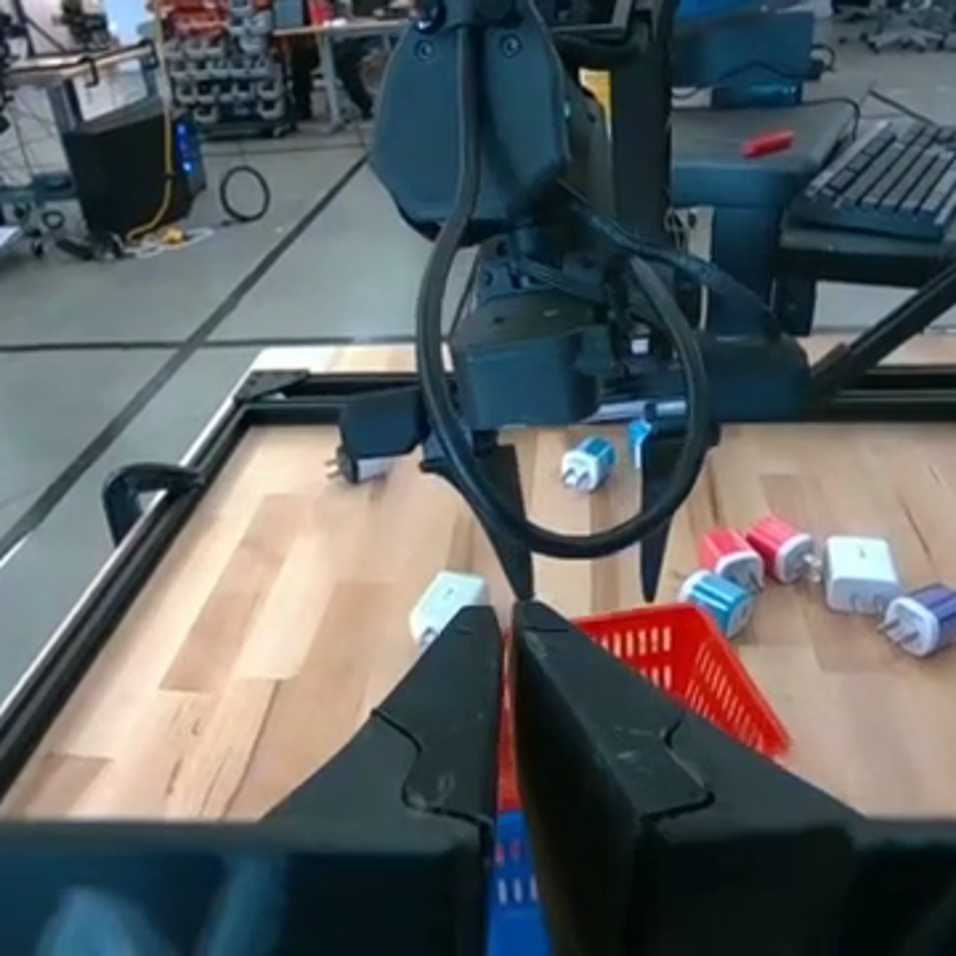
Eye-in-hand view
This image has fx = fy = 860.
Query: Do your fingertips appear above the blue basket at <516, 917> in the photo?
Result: Yes.
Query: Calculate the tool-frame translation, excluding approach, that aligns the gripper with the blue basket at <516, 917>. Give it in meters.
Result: It's 0.029 m right and 0.255 m down.
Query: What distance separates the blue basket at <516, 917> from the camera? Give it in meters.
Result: I'd say 0.382 m.
